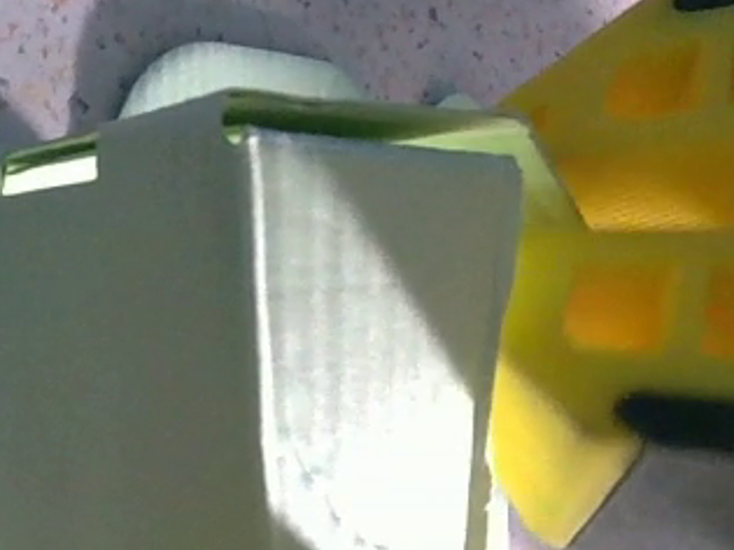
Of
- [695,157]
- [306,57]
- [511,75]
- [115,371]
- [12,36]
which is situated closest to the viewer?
[115,371]

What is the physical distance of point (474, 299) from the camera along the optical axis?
0.09 m

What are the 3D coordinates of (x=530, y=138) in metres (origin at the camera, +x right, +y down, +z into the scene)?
(0.017, -0.014, 0.099)

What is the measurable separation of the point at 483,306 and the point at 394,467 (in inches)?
0.72

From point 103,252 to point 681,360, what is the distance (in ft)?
0.18

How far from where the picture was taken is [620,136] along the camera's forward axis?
0.361 ft

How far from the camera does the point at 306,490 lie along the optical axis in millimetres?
74

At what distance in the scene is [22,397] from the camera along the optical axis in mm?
93

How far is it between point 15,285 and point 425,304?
4.3 centimetres

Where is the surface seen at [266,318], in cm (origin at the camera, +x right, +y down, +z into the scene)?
(-0.8, 0.3, 7.0)

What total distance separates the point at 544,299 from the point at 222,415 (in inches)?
1.66

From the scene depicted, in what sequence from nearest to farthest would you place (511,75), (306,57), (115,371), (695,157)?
1. (115,371)
2. (695,157)
3. (306,57)
4. (511,75)

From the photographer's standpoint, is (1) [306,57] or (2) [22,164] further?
(1) [306,57]

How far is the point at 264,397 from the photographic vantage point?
2.77 inches

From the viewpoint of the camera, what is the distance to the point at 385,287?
80 mm

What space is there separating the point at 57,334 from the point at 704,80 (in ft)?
0.25

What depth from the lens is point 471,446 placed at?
9.0 cm

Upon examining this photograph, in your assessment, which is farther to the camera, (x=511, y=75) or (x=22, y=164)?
(x=511, y=75)

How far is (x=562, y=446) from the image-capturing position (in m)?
0.09

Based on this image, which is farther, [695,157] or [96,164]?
[695,157]

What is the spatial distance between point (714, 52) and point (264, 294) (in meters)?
0.07

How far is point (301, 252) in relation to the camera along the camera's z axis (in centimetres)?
7.2

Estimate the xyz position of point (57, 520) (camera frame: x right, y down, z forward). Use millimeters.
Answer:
(-32, 25, 89)
